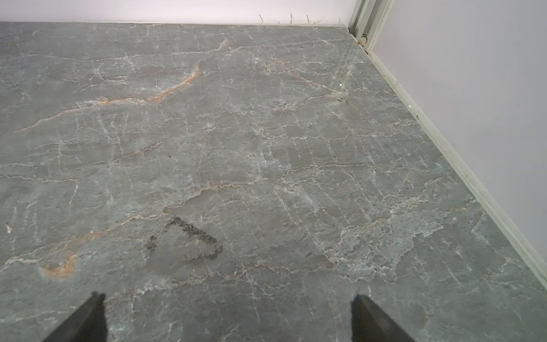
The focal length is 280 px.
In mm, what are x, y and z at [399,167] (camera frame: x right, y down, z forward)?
(105, -4, 266)

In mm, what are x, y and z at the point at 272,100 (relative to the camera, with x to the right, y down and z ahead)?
(-3, -69, 291)

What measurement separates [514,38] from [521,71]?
0.028m

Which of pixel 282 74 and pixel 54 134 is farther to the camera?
pixel 282 74

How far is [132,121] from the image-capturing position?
0.239 meters

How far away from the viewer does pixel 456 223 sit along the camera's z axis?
9.45 inches

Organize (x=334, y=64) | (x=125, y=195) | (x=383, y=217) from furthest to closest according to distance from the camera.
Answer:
(x=334, y=64) → (x=383, y=217) → (x=125, y=195)

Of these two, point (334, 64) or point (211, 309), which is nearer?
point (211, 309)

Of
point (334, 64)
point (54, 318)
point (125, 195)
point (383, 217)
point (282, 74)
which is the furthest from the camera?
point (334, 64)

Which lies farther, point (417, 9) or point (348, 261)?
point (417, 9)

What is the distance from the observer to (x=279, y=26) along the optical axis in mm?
392

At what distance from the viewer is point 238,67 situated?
31.8 centimetres

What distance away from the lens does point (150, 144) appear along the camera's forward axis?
227mm

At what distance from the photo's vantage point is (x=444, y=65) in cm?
34.4

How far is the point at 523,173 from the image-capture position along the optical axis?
285 millimetres

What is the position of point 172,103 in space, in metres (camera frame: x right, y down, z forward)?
(-0.099, -0.062, 0.262)

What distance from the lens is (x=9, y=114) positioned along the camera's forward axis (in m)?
0.216

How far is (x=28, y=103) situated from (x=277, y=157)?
23.4 centimetres

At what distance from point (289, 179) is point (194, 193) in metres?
0.076

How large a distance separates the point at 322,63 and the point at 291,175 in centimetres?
17.6

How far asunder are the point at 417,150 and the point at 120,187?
0.259 metres

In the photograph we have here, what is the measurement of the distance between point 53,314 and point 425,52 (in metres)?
0.423

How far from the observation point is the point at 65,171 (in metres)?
0.196
